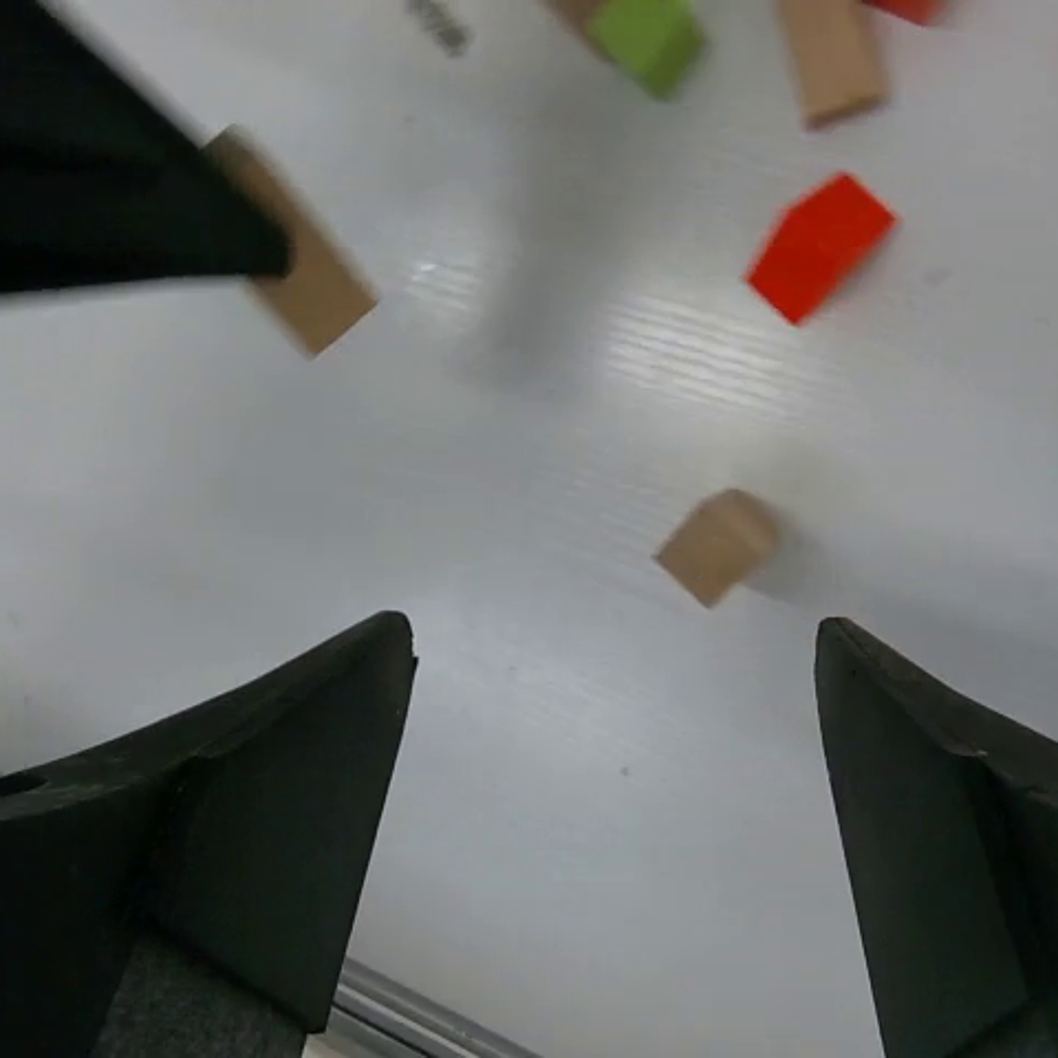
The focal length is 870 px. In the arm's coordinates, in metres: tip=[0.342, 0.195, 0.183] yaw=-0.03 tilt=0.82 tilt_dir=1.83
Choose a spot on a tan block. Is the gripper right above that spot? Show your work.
Tan block: at (728, 538)
Going straight down, the gripper lands at: (741, 552)
Offset right in the picture ≈ -0.004 m
Offset up in the picture ≈ 0.004 m
Picture right, in the arm's axes = (cos(yaw), sin(yaw)) = (cos(-0.03), sin(-0.03)) = (1.000, -0.030)
Picture up, in the arm's axes = (-sin(yaw), cos(yaw)) = (0.030, 1.000)
Move = offset right · picture right + offset up · picture up = -0.004 · (1.000, -0.030) + 0.004 · (0.030, 1.000) = (-0.004, 0.004) m
Target = tip + move = (0.342, 0.195) + (-0.004, 0.004) = (0.338, 0.199) m
Length of the move = √((-0.004)² + 0.004²) = 0.006 m
Lined up (within 0.02 m)? 0.006 < 0.02, so yes
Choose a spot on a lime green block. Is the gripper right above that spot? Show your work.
Lime green block: at (651, 38)
Going straight down, the gripper lands at: (741, 552)
Offset right in the picture ≈ -0.035 m
Offset up in the picture ≈ 0.161 m
Picture right, in the arm's axes = (cos(yaw), sin(yaw)) = (cos(-0.03), sin(-0.03)) = (1.000, -0.030)
Picture up, in the arm's axes = (-sin(yaw), cos(yaw)) = (0.030, 1.000)
Move = offset right · picture right + offset up · picture up = -0.035 · (1.000, -0.030) + 0.161 · (0.030, 1.000) = (-0.030, 0.162) m
Target = tip + move = (0.342, 0.195) + (-0.030, 0.162) = (0.312, 0.357) m
Length of the move = √((-0.030)² + 0.162²) = 0.165 m
Lined up (within 0.02 m)? 0.165 ≥ 0.02, so no
